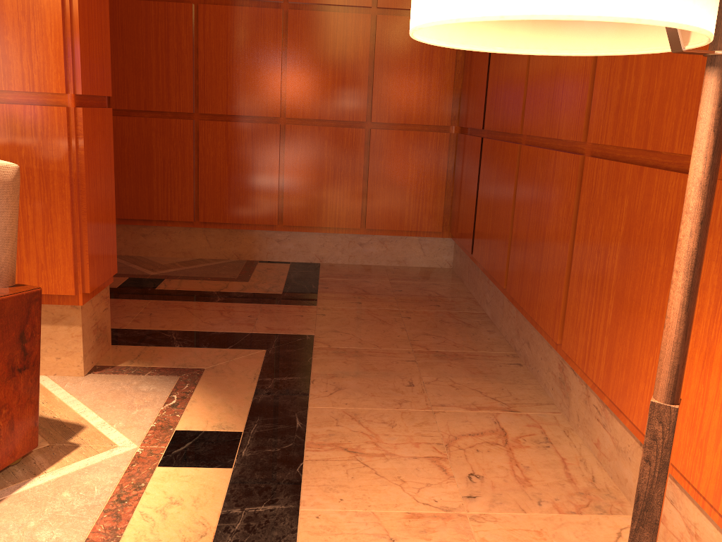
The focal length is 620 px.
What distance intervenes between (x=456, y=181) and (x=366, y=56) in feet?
3.66

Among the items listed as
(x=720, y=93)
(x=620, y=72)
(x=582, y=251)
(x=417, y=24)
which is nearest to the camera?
(x=417, y=24)

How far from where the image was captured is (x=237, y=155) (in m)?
4.61

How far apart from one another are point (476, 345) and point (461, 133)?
192 centimetres

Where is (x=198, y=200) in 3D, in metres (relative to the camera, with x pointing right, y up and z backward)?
(-1.22, 0.34, -4.69)

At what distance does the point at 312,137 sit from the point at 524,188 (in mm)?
2034

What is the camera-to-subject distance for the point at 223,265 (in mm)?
4644

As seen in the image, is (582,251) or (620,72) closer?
(620,72)

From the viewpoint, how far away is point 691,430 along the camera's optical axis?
5.16 ft

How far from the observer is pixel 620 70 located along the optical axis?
80.4 inches

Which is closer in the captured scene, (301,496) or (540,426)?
(301,496)

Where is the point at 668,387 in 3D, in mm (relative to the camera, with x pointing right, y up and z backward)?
(370, -170, -751)

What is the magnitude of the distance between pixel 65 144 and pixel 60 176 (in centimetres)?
13

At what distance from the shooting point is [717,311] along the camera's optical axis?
1489 millimetres

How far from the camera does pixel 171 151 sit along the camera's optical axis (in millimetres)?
4584

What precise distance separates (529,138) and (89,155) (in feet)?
6.49

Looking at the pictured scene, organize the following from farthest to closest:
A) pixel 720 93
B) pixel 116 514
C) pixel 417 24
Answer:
1. pixel 116 514
2. pixel 720 93
3. pixel 417 24

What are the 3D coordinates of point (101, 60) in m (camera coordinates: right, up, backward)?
(-1.08, 0.77, -2.61)

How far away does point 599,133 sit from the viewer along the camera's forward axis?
2184 mm

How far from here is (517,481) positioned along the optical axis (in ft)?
6.74

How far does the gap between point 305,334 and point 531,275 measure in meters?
1.21

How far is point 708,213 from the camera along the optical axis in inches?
27.8

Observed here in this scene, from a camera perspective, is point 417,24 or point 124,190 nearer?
point 417,24
